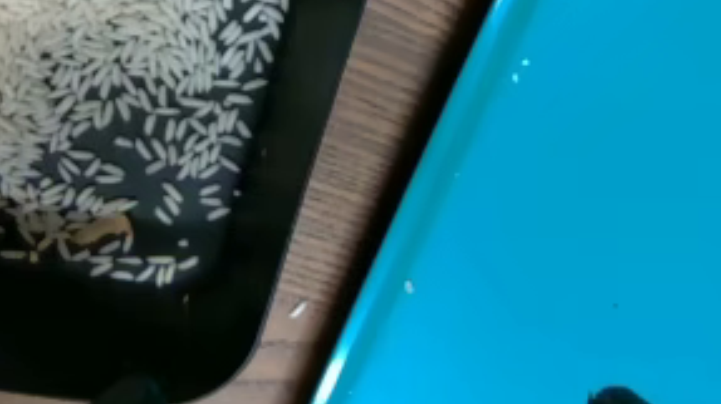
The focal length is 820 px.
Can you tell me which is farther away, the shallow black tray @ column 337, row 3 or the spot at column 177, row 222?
spot at column 177, row 222
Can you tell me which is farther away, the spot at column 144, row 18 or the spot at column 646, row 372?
spot at column 646, row 372
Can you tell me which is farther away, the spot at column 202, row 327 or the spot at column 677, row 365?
spot at column 677, row 365
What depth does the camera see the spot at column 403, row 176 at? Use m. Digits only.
0.234
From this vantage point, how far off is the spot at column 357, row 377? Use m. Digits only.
0.261
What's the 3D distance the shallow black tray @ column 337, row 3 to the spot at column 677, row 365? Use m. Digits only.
0.181
